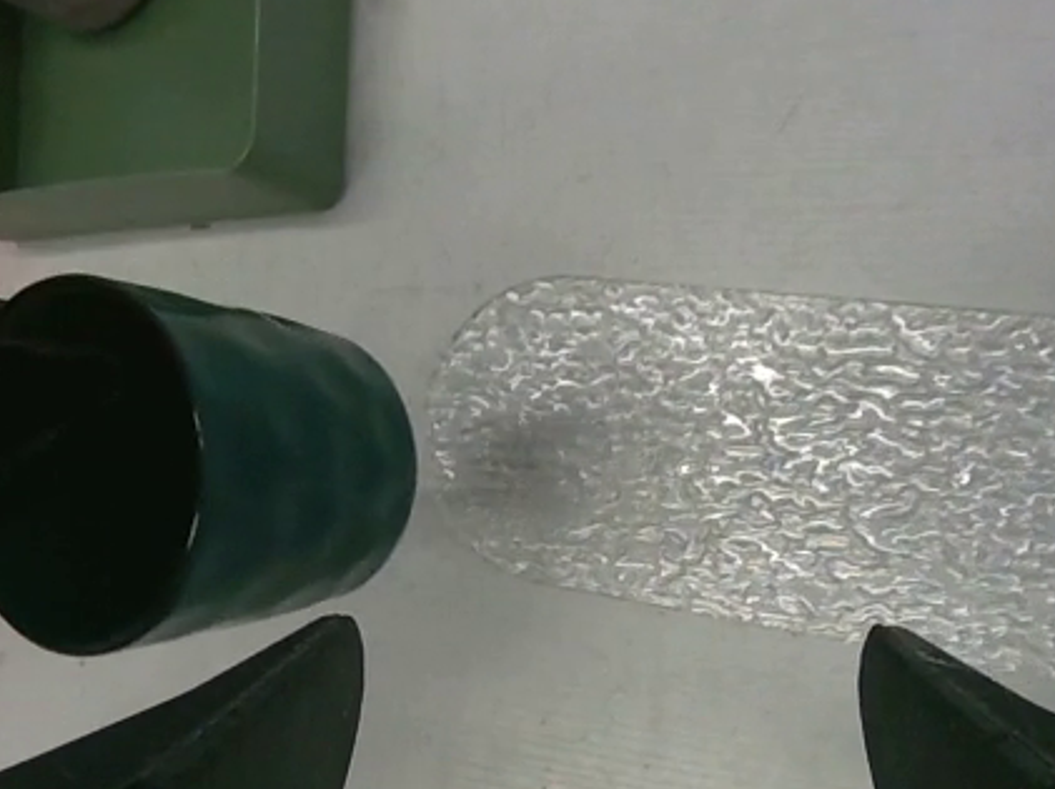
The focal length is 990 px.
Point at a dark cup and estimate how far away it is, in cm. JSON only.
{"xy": [239, 489], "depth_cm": 21.7}
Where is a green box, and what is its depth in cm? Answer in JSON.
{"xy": [21, 131], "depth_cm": 47.4}
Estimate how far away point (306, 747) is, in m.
0.123
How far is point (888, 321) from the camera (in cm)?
33.7
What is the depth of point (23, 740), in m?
0.471
